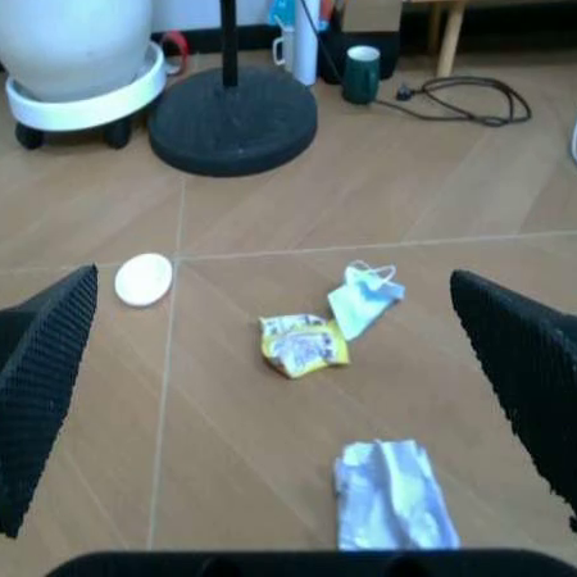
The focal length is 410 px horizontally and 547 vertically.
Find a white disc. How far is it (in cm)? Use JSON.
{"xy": [144, 277], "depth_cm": 67.8}
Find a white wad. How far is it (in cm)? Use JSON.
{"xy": [394, 495], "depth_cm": 37.0}
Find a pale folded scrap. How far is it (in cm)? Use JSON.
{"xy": [367, 299], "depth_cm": 60.0}
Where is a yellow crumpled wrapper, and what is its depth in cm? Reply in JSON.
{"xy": [304, 345], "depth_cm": 57.1}
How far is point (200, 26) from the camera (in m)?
1.35
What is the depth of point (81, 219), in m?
0.82
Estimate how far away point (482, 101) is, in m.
1.04
